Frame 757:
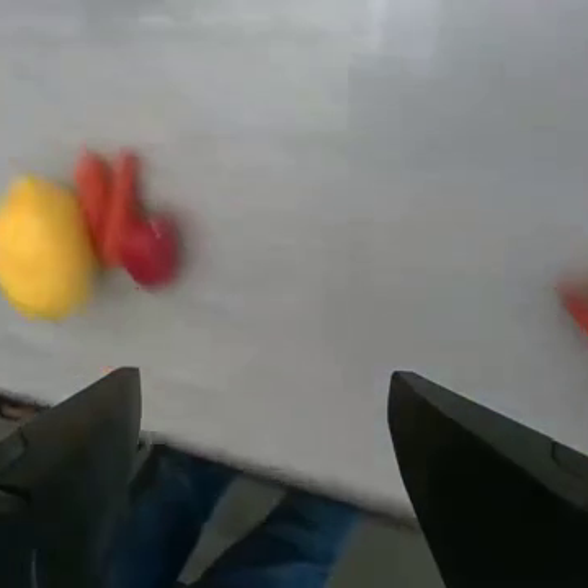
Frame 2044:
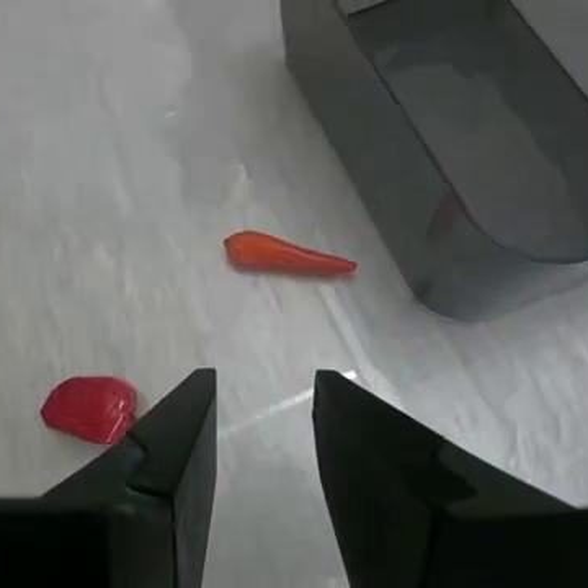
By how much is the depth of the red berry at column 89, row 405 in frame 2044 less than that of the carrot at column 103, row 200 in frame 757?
5.1 cm

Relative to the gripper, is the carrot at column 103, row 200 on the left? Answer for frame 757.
Yes

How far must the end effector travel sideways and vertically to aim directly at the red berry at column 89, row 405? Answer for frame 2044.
6.1 cm left, 5.4 cm down

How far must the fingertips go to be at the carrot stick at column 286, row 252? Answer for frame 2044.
13.1 cm

